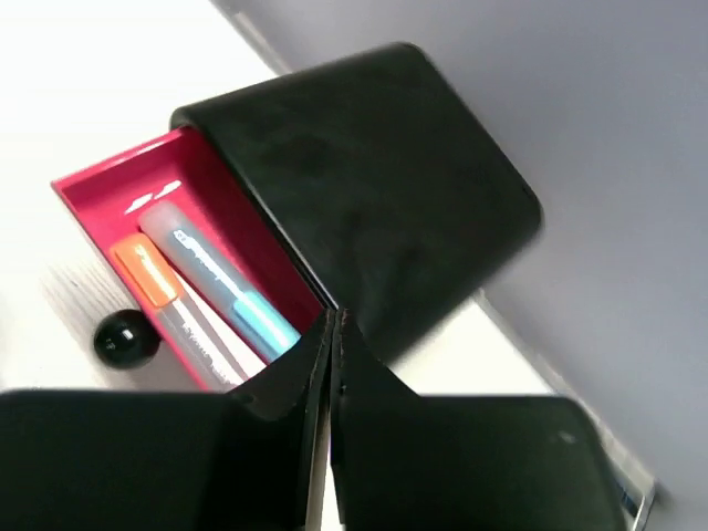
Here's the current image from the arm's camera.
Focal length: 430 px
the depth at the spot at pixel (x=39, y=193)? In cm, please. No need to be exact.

The camera is 36 centimetres from the spot at pixel (x=39, y=193).

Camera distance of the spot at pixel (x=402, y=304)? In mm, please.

Estimated at 238 millimetres.

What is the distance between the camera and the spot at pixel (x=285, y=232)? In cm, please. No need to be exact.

I'd estimate 23 centimetres.

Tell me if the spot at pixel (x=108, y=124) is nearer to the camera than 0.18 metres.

No.

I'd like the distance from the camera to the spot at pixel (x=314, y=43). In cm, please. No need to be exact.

Depth: 47 centimetres.

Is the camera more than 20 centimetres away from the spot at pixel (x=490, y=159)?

Yes.

